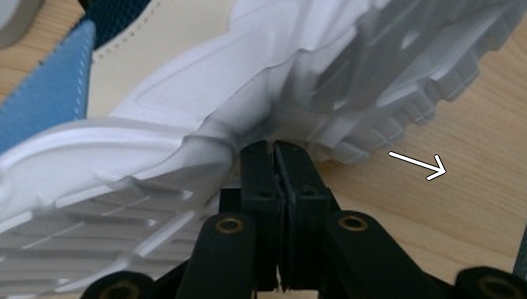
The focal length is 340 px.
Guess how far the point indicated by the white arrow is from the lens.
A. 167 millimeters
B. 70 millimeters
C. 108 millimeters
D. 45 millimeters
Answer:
A
